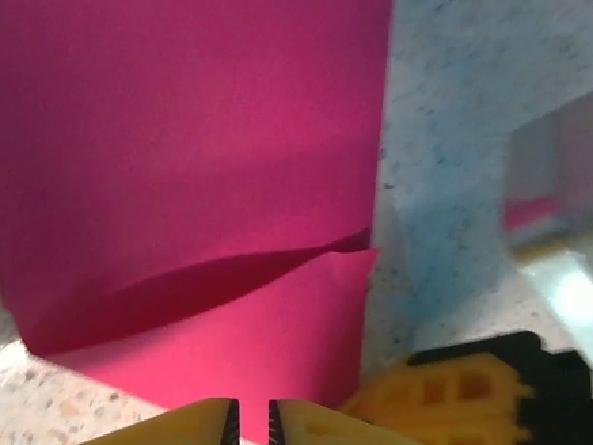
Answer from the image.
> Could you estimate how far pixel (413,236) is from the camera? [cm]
roughly 16.5 cm
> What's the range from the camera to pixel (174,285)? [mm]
roughly 116 mm
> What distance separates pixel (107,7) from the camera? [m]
roughly 0.092 m
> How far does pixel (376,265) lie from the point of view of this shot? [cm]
roughly 15.8 cm
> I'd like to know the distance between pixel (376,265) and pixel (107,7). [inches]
roughly 4.0 in
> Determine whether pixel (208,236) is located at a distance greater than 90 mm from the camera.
yep
